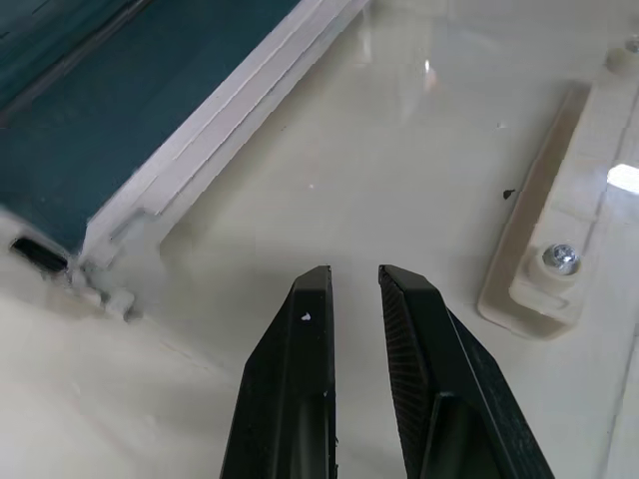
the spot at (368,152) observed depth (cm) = 17.5
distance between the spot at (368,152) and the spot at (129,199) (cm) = 9.9
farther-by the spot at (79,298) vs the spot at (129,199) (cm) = 2.4
